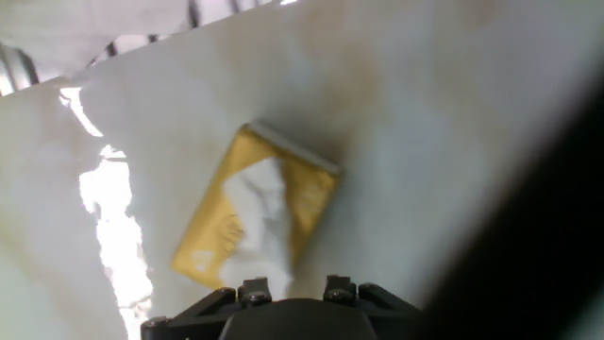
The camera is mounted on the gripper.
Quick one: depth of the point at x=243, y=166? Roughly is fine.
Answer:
0.33 m
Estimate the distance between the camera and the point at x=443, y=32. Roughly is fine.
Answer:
0.36 m
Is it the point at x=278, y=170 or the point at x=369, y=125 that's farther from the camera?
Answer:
the point at x=369, y=125
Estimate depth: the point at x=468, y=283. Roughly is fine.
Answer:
0.38 m
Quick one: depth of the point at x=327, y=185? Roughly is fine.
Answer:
0.33 m
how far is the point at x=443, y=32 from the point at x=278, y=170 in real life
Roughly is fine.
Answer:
0.18 m
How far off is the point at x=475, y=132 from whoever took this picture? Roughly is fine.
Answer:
0.37 m
